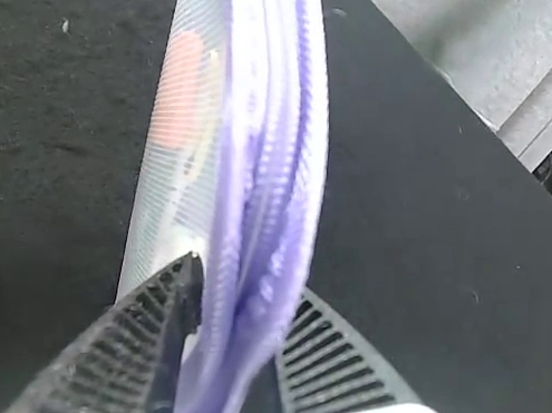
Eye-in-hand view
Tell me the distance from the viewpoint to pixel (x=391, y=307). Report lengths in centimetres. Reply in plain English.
It's about 34.6 centimeters away.
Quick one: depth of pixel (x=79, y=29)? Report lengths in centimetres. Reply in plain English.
Looks like 32.6 centimeters.
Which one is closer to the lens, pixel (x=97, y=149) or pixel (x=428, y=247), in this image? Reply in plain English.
Pixel (x=97, y=149) is closest.
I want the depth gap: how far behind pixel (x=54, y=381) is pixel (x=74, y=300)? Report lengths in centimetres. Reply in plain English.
17.0 centimeters, approximately.
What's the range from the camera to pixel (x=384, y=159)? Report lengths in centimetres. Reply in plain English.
The camera is 39.9 centimeters from pixel (x=384, y=159).
